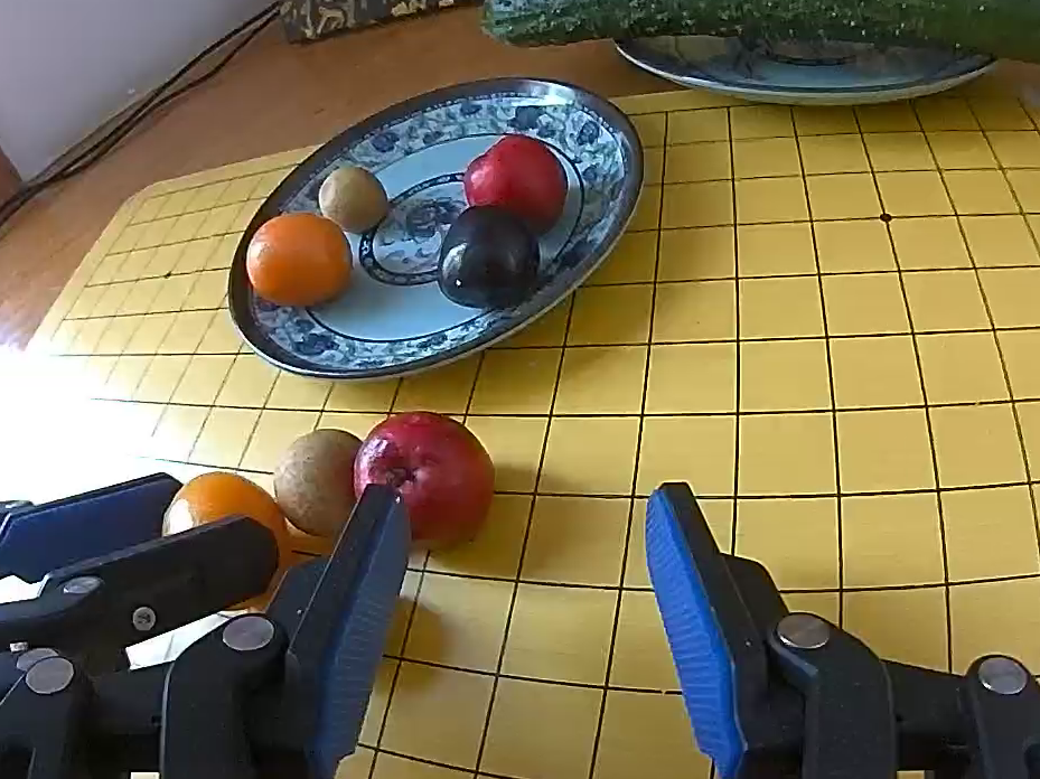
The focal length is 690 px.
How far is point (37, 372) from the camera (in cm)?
26.3
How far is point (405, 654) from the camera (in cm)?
14.1
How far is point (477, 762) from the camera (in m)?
0.121
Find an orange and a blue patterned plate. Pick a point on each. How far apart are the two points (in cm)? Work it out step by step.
Orange: pixel (296, 262), depth ≈ 20.3 cm
Blue patterned plate: pixel (390, 322), depth ≈ 20.8 cm
Gap in the image plane ≈ 3.5 cm
Depth gap = 20.8 - 20.3 = 0.5 cm
Straight-line distance = √(gap in the image plane² + depth gap²) = √(3.5² + 0.5²) = 3.5 cm
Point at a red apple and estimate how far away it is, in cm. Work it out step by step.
Position in the image: (420, 453)
Opposite edges: (373, 430), (484, 519)
Size in the image = √((484 - 373)² + (519 - 430)²) = 142 px
Real size ≈ 3.1 cm
Distance = focal length × real size / size in the image = 690 × 3.1 / 142 = 15.1 cm
